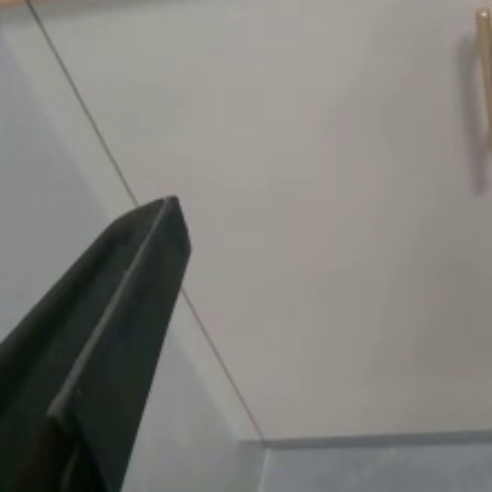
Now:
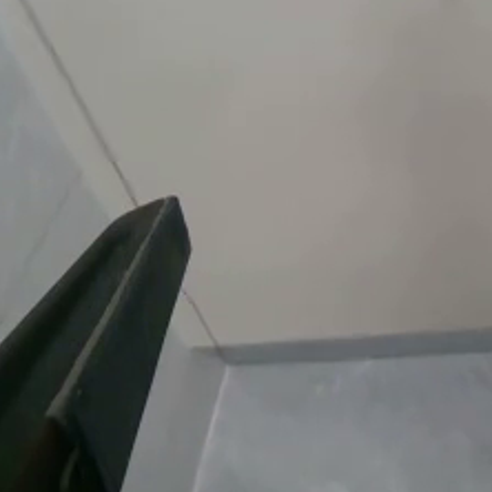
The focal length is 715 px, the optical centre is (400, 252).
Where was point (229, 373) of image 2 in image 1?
[269, 457]
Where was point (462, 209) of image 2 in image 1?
[480, 342]
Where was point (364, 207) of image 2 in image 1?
[398, 339]
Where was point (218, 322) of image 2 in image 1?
[263, 419]
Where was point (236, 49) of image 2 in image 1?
[297, 228]
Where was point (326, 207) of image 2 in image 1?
[366, 339]
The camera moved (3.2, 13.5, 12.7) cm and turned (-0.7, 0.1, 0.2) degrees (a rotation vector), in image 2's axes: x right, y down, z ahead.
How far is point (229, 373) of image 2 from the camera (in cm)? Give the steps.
Same point in image 1: (269, 457)
Lens distortion: small
Corrected for the turn = (269, 457) rotated by (0.7, -0.1, -0.2) degrees = (269, 448)
Disparity in y = 448 - 373 = 75 px
Pixels from centre = 448 - 252 = 196 px
Depth = (focal length * move down - pixels from centre * move ahead) / disparity = (715 * 13.5 - 196 * 12.7) / 75 = (9652.5 - 2489.2) / 75 = 7163.3 / 75 = 95.5 cm
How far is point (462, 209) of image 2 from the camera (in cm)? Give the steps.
Same point in image 1: (480, 342)
Lens distortion: small
Corrected for the turn = (480, 342) rotated by (0.7, -0.1, -0.2) degrees = (479, 333)
Disparity in y = 333 - 209 = 124 px
Pixels from centre = 333 - 252 = 81 px
Depth = (focal length * move down - pixels from centre * move ahead) / disparity = (715 * 13.5 - 81 * 12.7) / 124 = (9652.5 - 1028.7) / 124 = 8623.8 / 124 = 69.5 cm
